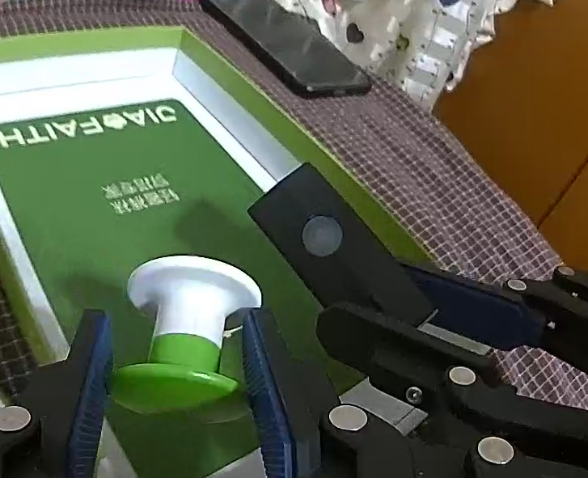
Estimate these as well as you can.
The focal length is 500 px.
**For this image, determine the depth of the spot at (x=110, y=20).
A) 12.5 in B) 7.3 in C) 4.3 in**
A)

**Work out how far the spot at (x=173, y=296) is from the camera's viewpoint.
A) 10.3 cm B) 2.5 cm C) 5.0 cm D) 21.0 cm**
A)

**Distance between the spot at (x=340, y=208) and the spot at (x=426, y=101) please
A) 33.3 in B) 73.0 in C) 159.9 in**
A)

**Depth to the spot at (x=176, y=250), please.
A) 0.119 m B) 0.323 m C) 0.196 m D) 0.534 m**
C)

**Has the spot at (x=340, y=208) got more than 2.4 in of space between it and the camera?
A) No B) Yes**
B)

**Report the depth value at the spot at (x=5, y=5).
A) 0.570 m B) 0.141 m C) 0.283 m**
C)

